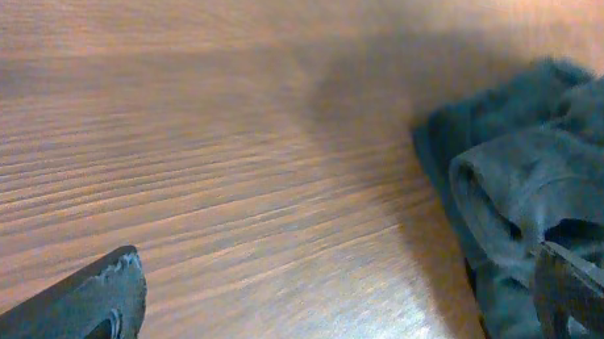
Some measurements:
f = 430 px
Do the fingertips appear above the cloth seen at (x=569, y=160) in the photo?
no
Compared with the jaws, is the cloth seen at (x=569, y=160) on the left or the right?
right
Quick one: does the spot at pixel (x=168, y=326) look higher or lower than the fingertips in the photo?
lower
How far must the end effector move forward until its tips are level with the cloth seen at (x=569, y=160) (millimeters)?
124
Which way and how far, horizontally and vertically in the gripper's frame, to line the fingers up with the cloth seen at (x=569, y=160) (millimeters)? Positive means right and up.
(123, -50)
